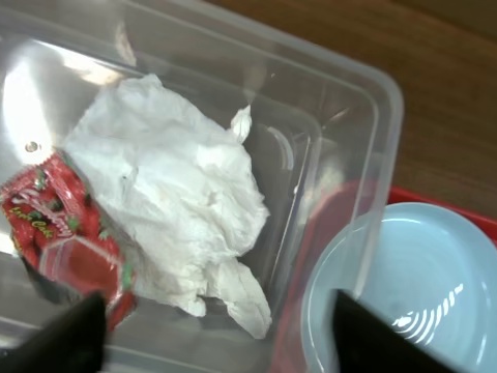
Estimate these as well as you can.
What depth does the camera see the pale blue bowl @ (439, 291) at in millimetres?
271
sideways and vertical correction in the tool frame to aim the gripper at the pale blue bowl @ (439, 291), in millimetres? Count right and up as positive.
(178, -123)
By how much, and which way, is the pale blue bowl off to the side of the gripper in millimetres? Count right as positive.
178
